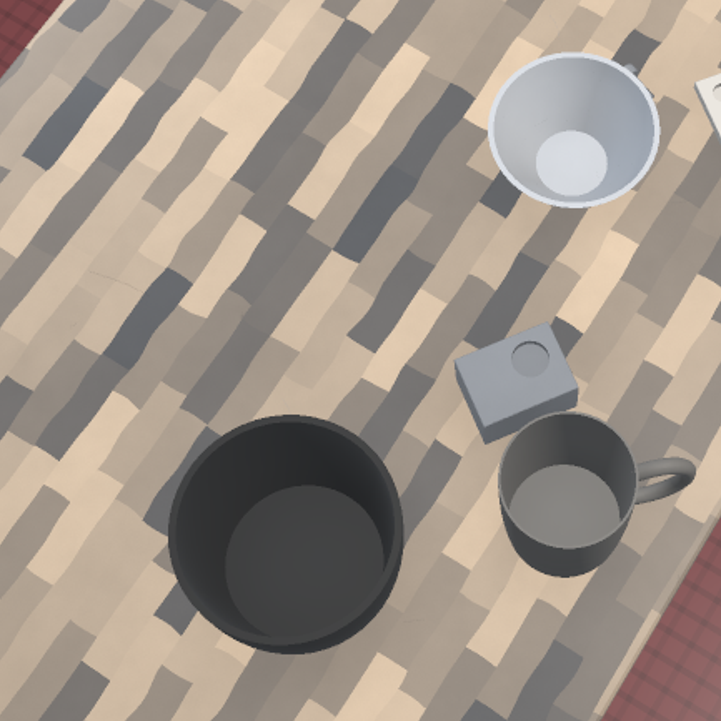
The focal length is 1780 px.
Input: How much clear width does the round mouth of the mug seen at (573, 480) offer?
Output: 7.7 centimeters
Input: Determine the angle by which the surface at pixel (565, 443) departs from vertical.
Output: 3 deg
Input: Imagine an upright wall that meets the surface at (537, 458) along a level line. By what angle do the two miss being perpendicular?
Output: 86 deg
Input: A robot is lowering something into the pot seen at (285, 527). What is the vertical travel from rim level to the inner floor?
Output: 9.7 centimeters
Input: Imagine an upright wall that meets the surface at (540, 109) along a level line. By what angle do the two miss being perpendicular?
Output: 61 deg
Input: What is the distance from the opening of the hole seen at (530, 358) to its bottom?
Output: 0.6 centimeters
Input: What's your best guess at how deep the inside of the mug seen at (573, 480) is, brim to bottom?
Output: 10.0 centimeters
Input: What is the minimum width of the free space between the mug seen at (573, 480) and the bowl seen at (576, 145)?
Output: 14.8 centimeters
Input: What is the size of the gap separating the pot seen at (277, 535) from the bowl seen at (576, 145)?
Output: 19.9 centimeters
